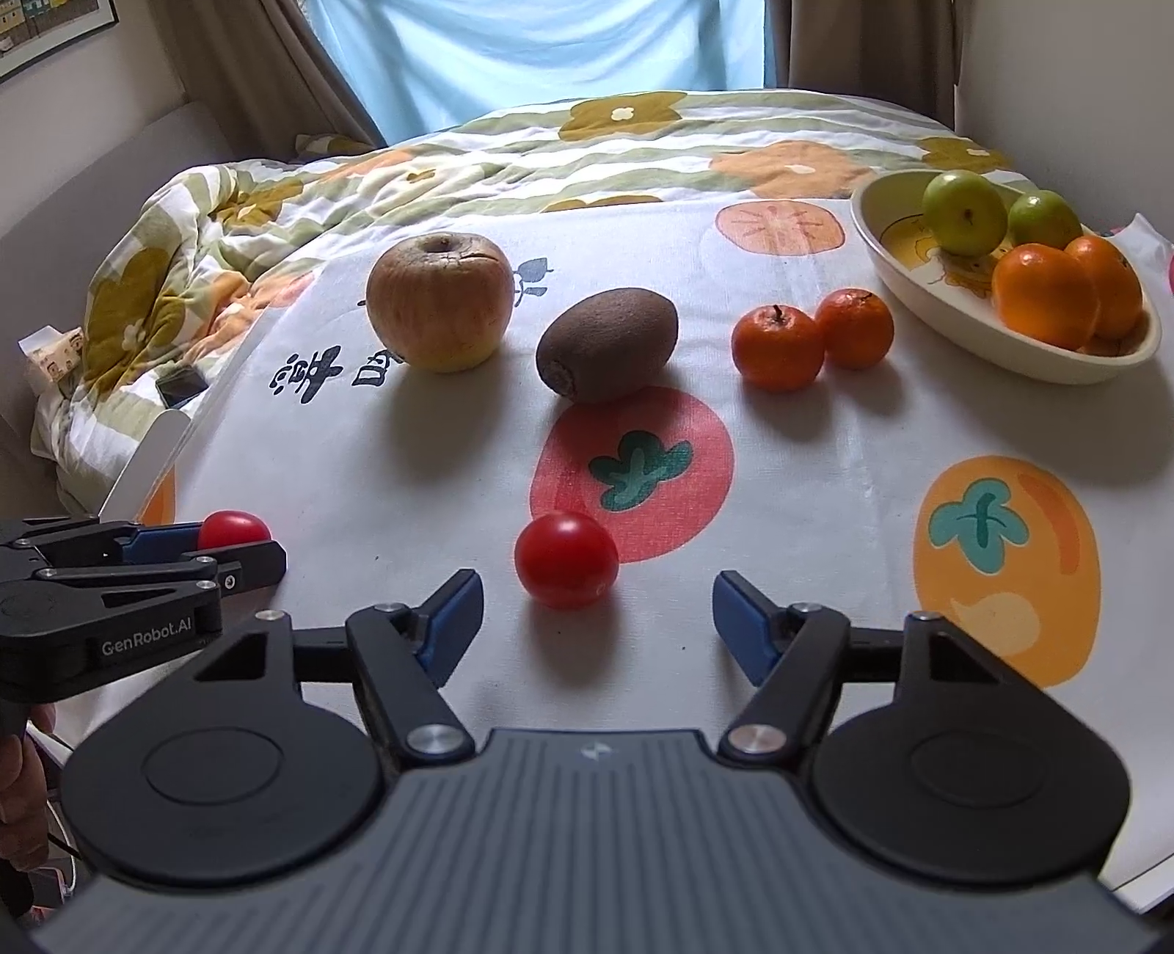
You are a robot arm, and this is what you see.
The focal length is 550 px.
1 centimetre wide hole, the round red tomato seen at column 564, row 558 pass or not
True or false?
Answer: false
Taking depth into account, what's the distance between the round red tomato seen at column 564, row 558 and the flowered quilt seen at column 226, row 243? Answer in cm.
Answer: 110.6
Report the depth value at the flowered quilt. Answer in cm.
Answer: 86.3
